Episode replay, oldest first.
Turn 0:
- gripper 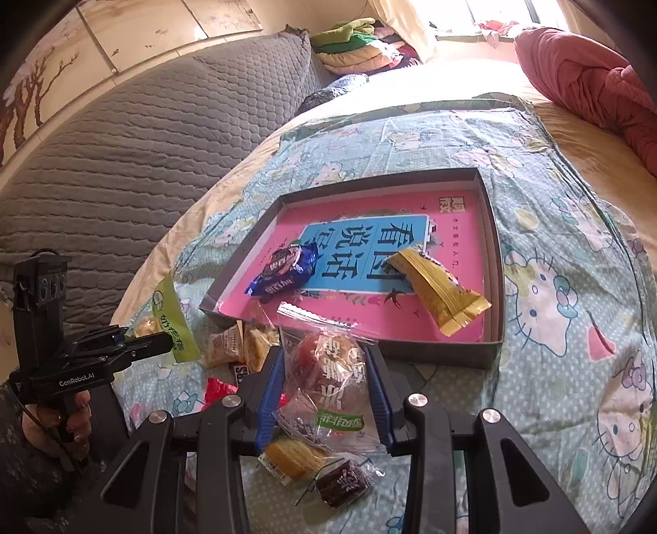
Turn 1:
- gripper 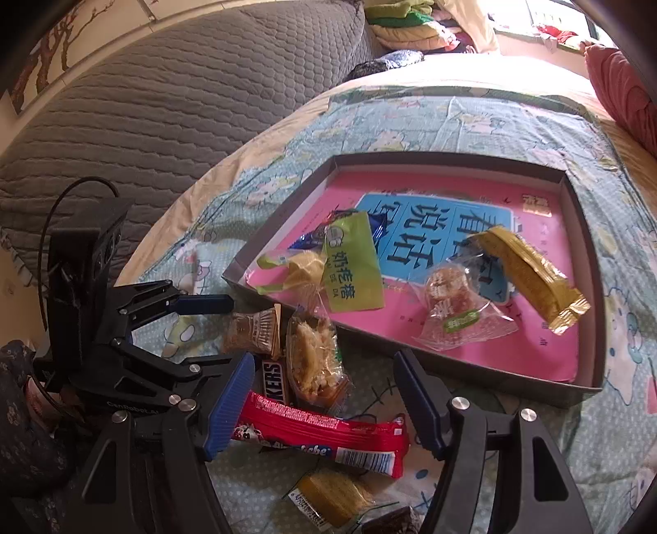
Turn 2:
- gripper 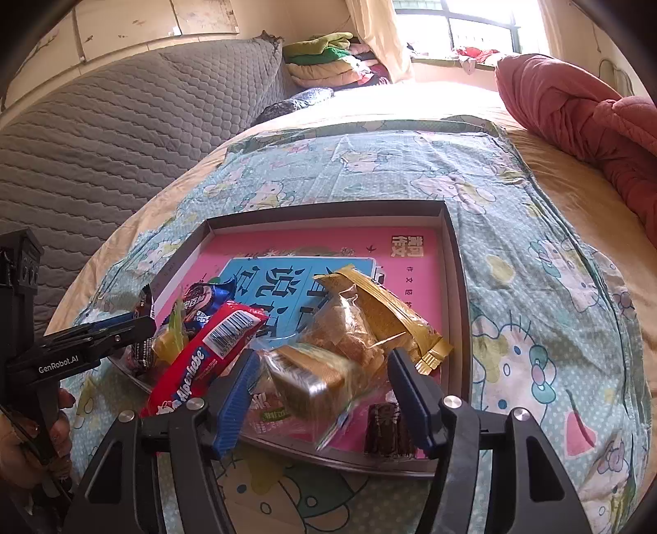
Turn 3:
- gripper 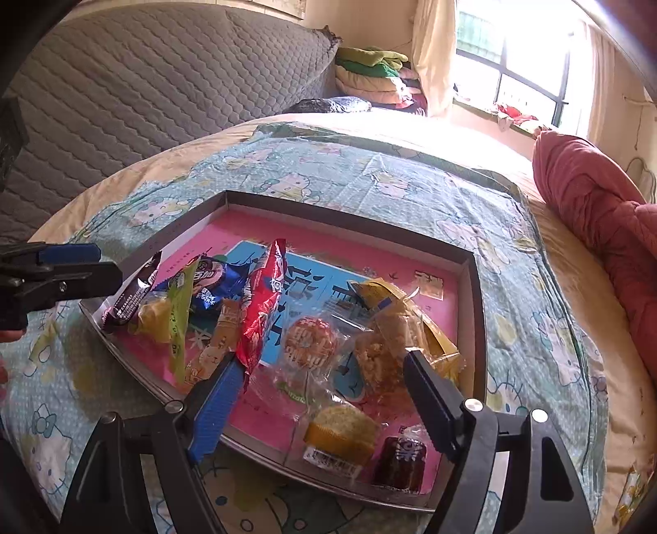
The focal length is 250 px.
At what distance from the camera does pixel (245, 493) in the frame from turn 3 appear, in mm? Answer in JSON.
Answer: {"value_mm": 98}
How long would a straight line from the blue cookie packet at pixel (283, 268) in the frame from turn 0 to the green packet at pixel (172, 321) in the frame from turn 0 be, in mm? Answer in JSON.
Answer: {"value_mm": 122}
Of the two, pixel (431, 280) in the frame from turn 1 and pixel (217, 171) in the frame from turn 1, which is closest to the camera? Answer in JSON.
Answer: {"value": "pixel (431, 280) in the frame from turn 1"}
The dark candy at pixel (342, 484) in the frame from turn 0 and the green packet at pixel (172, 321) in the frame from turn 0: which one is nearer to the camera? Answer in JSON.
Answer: {"value": "dark candy"}
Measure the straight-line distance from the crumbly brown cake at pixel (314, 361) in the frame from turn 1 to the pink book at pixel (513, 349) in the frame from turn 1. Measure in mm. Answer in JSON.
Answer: {"value_mm": 123}
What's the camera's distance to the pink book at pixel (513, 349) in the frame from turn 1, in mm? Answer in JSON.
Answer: {"value_mm": 121}
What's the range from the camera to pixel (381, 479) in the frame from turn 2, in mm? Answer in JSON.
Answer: {"value_mm": 107}
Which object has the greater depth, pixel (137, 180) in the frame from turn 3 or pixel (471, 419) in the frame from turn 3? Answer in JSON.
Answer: {"value": "pixel (137, 180) in the frame from turn 3"}
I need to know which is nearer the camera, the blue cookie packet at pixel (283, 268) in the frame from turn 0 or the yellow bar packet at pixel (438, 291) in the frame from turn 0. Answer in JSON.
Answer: {"value": "yellow bar packet"}
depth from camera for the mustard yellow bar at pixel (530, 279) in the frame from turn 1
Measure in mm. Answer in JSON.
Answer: {"value_mm": 114}
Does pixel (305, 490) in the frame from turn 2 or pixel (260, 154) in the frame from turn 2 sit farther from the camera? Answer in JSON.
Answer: {"value": "pixel (260, 154) in the frame from turn 2"}
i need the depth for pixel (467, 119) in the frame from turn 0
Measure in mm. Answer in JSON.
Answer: {"value_mm": 375}
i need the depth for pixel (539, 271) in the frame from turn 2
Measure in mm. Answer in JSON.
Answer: {"value_mm": 169}
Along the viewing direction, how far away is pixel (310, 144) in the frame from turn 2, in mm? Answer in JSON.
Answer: {"value_mm": 498}
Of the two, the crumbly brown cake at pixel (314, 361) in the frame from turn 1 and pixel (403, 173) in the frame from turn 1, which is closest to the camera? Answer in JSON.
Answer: {"value": "crumbly brown cake at pixel (314, 361) in the frame from turn 1"}
